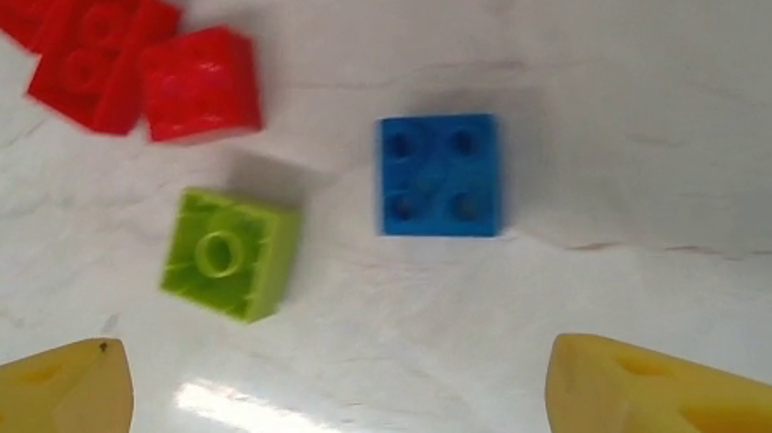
Which of the blue brick at <440, 174> or the green brick at <230, 253> could be slid left, as the camera sees it, without getting any closer to the other? Format: JSON
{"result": "the green brick"}

If something were placed exactly halfway between the green brick at <230, 253> and the blue brick at <440, 174>, would it appear to the right of the green brick at <230, 253>? Format: JSON
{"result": "yes"}

If someone viewed this photo upside down, would the blue brick at <440, 174> look lower than the green brick at <230, 253> to them? Format: JSON
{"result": "yes"}

